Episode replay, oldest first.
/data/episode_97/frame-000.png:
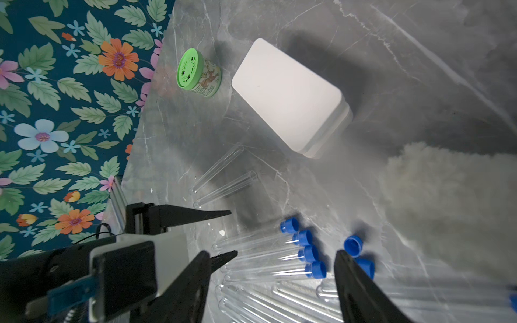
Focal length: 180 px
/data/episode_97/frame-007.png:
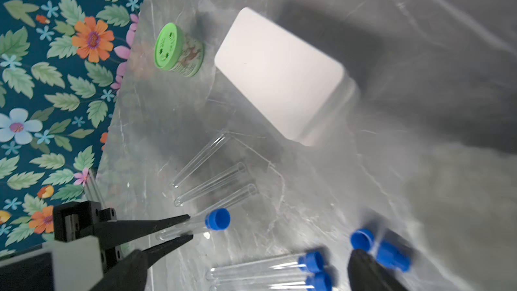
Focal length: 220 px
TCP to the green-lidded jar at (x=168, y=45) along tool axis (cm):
29.7
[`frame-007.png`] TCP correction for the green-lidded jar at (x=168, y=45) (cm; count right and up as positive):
(-11.4, 5.7)
